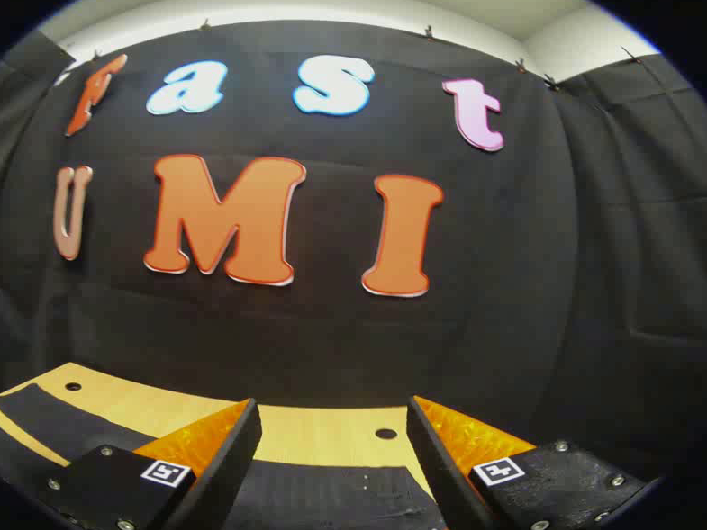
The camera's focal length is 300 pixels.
[request] Is the gap between the camera and the surface at (401, 308) smaller than 12in?
[reply] no
[request] Would you say the cloth wall at (309, 340) lies more than 11in from where the camera is?
[reply] yes
[request] Measure the straight-line distance from the cloth wall at (309, 340) to the table at (309, 435).
[reply] 9.8in
[request] Camera distance of the table at (309, 435)?
[reply] 20.5in
[request] The surface at (425, 395): more than 21in from the lens or not?
[reply] yes
[request] Which is the closer of the two, the surface at (430, 230) or the surface at (261, 204)?
[reply] the surface at (261, 204)
[request] Are the camera and the surface at (355, 271) separated by more than 57in?
[reply] no
[request] For the log: distance between the surface at (430, 230) and the surface at (401, 308)?
[reply] 8.4in
